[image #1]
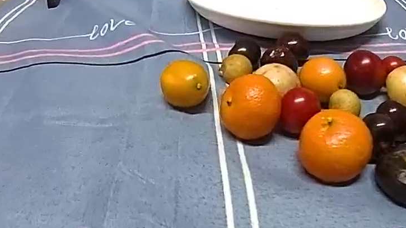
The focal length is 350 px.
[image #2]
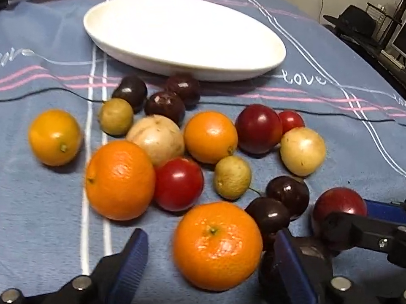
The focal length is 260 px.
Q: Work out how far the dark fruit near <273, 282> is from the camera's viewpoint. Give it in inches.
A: 4.9 inches
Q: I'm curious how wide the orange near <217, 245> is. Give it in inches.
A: 1.7 inches
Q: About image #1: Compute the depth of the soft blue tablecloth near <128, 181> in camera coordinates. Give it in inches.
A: 8.1 inches
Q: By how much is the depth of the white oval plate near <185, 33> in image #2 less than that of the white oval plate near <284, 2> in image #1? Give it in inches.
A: 4.7 inches
